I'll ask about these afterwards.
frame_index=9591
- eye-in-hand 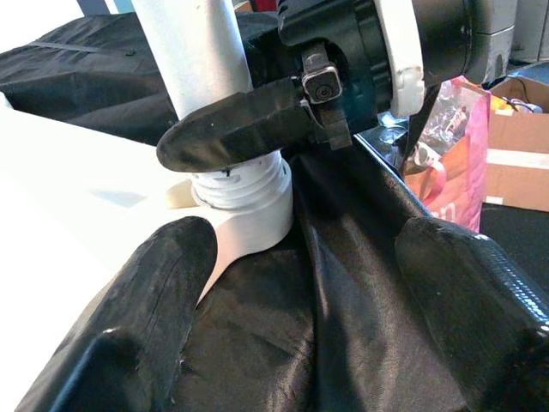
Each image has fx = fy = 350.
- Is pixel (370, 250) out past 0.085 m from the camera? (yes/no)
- yes
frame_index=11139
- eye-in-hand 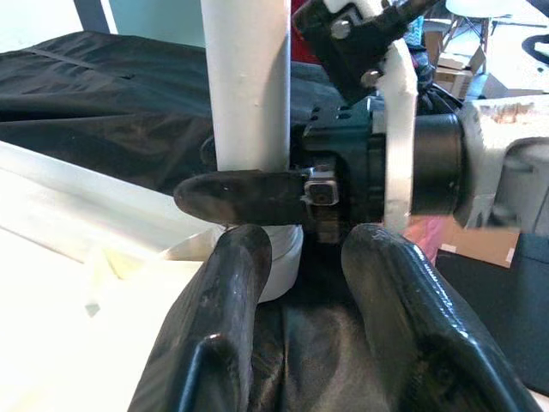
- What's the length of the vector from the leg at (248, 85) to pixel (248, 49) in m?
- 0.013 m or so.
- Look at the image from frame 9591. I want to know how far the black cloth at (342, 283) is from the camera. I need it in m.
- The camera is 0.144 m from the black cloth at (342, 283).
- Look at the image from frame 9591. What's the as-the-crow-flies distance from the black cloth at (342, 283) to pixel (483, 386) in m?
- That's roughly 0.080 m.
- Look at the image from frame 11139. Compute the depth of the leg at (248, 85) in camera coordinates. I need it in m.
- Maybe 0.128 m.
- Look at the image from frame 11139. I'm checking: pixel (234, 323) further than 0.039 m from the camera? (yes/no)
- yes
